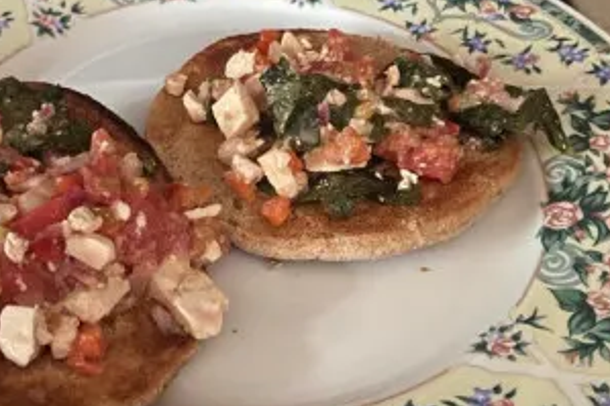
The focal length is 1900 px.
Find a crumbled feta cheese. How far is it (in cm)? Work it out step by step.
Location: (188, 296)
Edge pixels: (160, 266), (219, 329)
Apparent size = √((219 − 160)² + (329 − 266)²) = 86 px
Real size ≈ 2.5 cm
Distance from the camera = focal length × real size / apparent size = 1900 × 2.5 / 86 = 55.2 cm
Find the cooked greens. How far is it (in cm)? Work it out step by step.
Location: (360, 190)
Edge pixels: (300, 196), (419, 186)
Apparent size = √((419 − 300)² + (196 − 186)²) = 119 px
Real size ≈ 3.6 cm
Distance from the camera = focal length × real size / apparent size = 1900 × 3.6 / 119 = 57.5 cm
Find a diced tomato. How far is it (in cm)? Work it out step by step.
Location: (423, 151)
Edge pixels: (380, 141), (460, 162)
Apparent size = √((460 − 380)² + (162 − 141)²) = 83 px
Real size ≈ 2.5 cm
Distance from the camera = focal length × real size / apparent size = 1900 × 2.5 / 83 = 57.2 cm
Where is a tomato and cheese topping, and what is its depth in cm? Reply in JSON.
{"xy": [31, 225], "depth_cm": 54.4}
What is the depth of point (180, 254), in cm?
55.5
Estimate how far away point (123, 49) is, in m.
0.656
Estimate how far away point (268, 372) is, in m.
0.540
